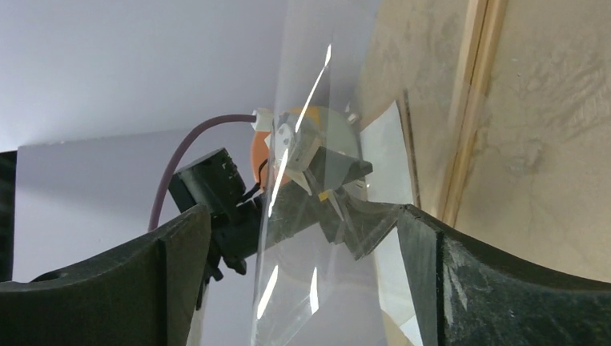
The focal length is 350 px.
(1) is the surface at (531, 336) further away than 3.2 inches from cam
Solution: No.
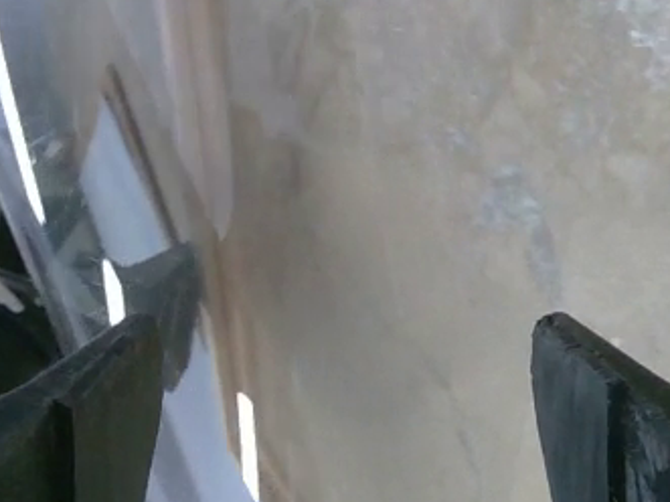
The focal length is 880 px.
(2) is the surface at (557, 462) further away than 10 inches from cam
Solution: No.
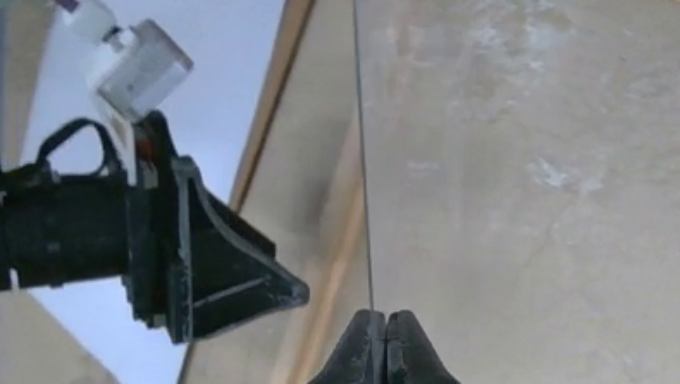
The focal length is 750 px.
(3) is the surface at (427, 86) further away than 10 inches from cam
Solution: Yes.
